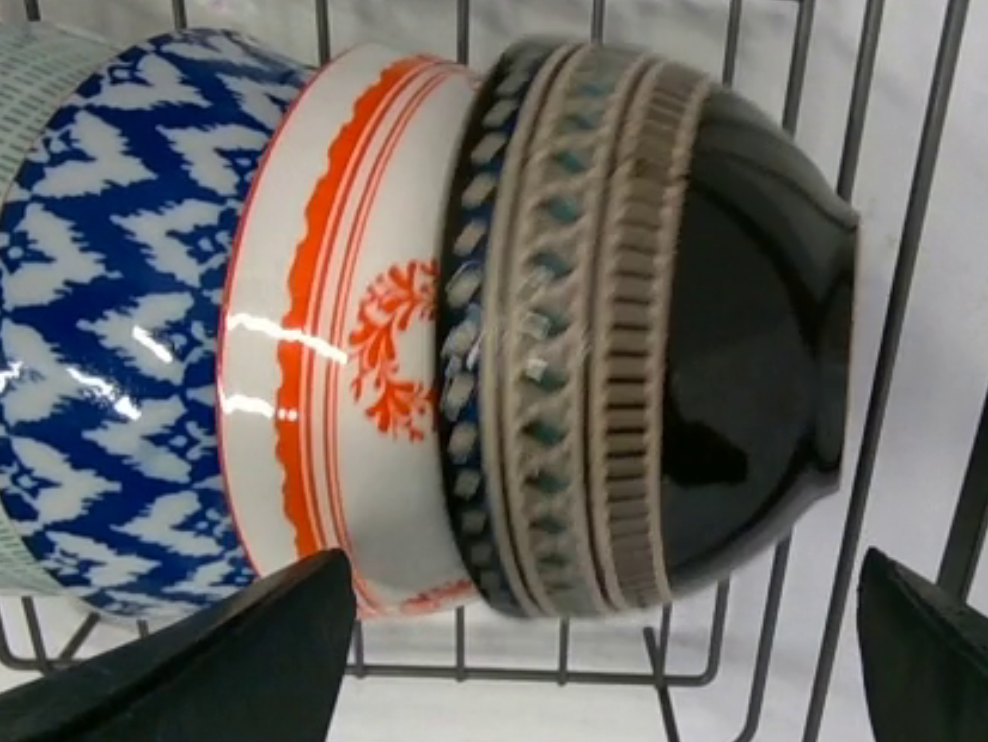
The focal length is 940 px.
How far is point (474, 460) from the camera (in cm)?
14.1
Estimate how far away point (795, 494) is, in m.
0.163
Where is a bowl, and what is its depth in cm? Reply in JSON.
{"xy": [324, 369], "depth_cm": 13.8}
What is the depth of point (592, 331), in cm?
13.5
